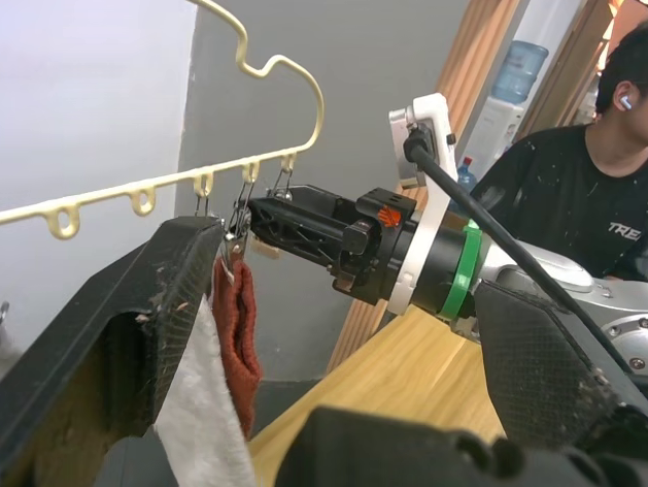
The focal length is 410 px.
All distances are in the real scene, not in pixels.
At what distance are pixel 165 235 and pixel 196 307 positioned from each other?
0.016m

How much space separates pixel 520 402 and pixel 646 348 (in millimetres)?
167

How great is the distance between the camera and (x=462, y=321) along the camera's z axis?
0.219 m

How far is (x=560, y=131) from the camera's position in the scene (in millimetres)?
900

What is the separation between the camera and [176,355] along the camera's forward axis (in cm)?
7.6

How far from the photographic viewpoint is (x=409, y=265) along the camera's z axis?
0.694ft

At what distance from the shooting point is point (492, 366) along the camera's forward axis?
0.095 m

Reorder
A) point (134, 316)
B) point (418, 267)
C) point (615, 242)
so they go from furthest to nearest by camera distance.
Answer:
point (615, 242) → point (418, 267) → point (134, 316)

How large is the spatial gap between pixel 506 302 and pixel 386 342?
1.685ft

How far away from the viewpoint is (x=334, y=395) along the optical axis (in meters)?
0.472

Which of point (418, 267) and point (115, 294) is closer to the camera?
point (115, 294)

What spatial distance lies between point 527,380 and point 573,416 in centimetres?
1.2

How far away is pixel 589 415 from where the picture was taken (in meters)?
0.066

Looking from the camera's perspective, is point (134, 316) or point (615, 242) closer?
point (134, 316)

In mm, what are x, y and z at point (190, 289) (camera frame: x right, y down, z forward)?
(-25, 9, 77)

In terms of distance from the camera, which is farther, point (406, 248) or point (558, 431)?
point (406, 248)

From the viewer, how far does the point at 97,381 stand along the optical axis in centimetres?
6.1

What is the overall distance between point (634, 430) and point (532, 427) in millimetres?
19

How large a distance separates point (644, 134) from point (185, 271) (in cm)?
102.2

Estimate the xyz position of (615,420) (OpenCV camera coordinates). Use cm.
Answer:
(4.6, 2.8, 6.3)

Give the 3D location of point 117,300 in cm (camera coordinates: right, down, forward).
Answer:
(-3.3, 0.9, 6.4)

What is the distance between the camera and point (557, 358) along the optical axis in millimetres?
73

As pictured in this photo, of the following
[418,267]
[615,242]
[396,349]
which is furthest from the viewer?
[615,242]
